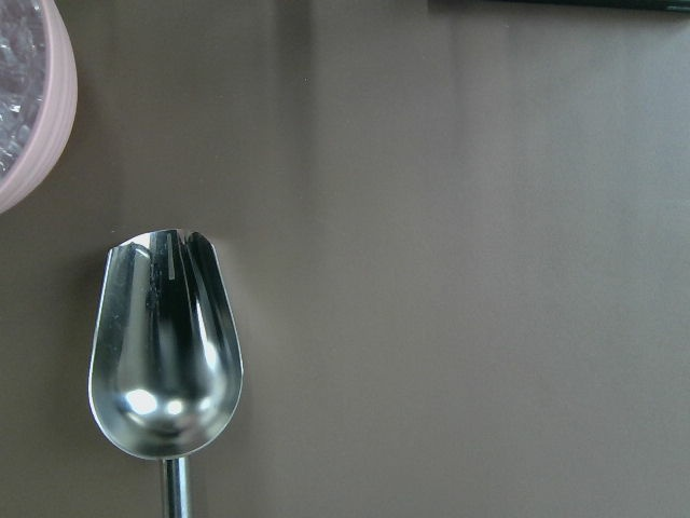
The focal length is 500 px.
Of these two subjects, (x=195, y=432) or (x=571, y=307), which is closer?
(x=195, y=432)

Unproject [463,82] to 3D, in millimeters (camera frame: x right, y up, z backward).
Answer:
(86, 130, -370)

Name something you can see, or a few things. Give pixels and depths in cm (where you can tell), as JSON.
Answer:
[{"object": "ice bowl", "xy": [27, 120]}, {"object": "scoop", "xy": [167, 356], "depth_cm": 33.9}]

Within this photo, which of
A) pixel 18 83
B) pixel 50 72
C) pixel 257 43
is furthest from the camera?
pixel 257 43

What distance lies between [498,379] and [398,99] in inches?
8.78

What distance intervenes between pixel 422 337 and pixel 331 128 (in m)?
0.169

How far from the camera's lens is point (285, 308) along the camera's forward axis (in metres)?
0.368

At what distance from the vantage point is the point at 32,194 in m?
0.355

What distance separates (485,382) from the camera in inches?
14.93

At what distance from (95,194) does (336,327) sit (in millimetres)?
199

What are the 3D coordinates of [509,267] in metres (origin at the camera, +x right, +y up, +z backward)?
(0.123, -0.007, -0.377)

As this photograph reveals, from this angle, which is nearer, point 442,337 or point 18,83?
point 18,83

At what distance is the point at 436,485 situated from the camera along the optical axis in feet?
1.246

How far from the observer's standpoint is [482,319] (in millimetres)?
377

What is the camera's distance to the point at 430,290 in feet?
1.227

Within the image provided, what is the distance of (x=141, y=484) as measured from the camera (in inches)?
14.43

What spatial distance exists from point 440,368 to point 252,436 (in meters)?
0.149

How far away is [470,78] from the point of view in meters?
0.370
